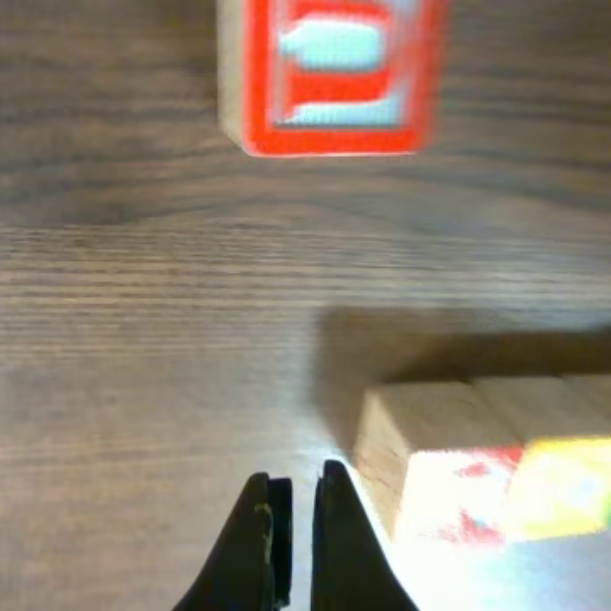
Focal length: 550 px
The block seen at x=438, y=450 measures 4.4 centimetres across.
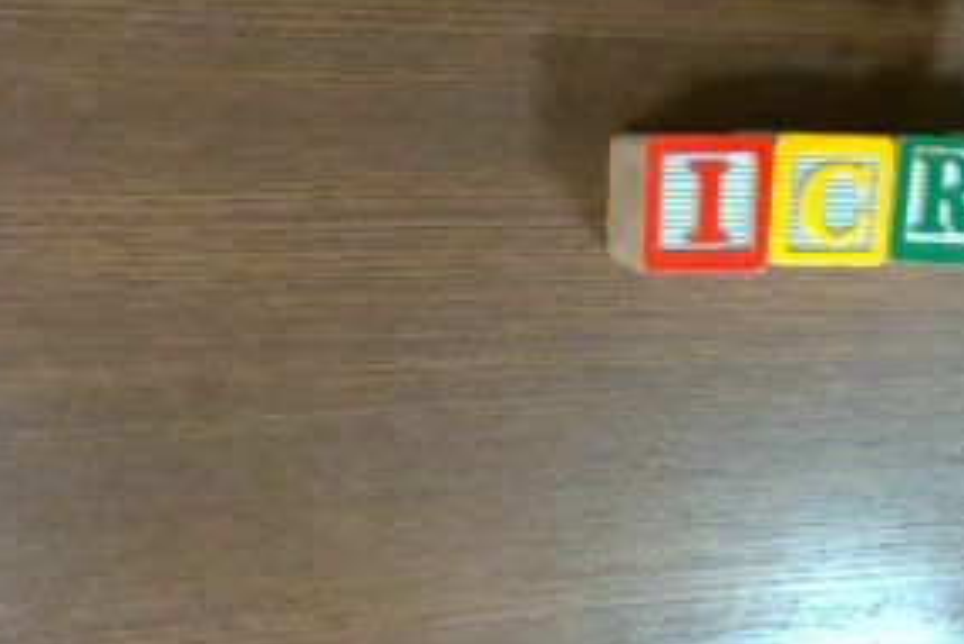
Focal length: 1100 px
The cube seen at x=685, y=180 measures 3.5 centimetres across.
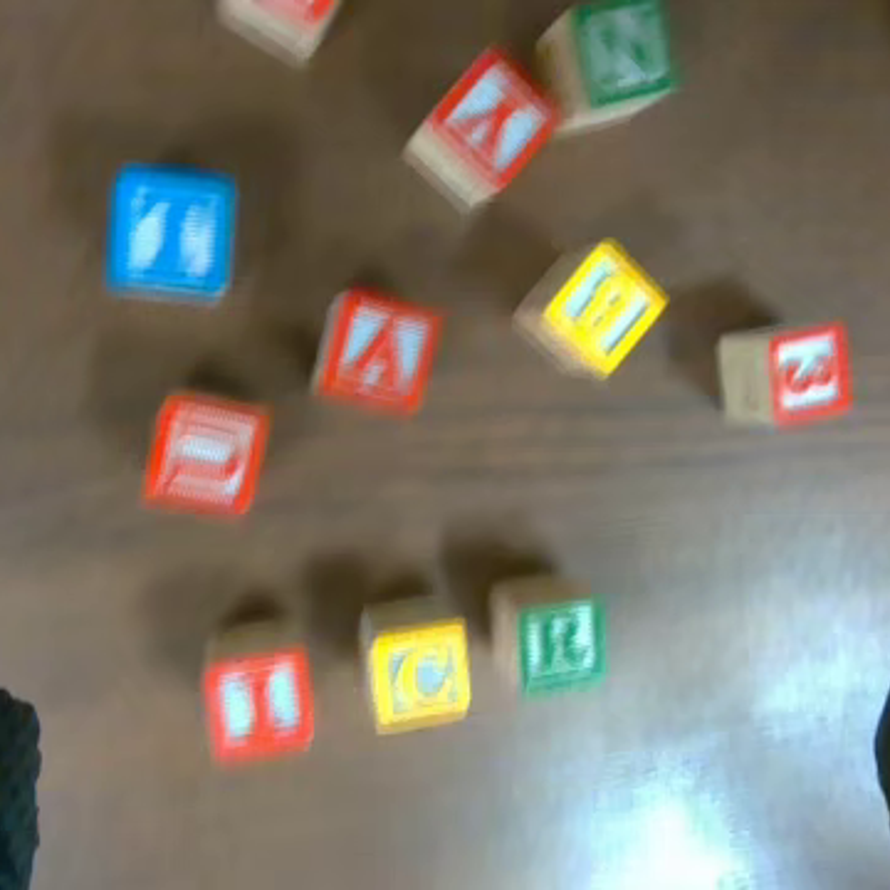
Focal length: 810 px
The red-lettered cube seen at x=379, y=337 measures 3.2 centimetres across.
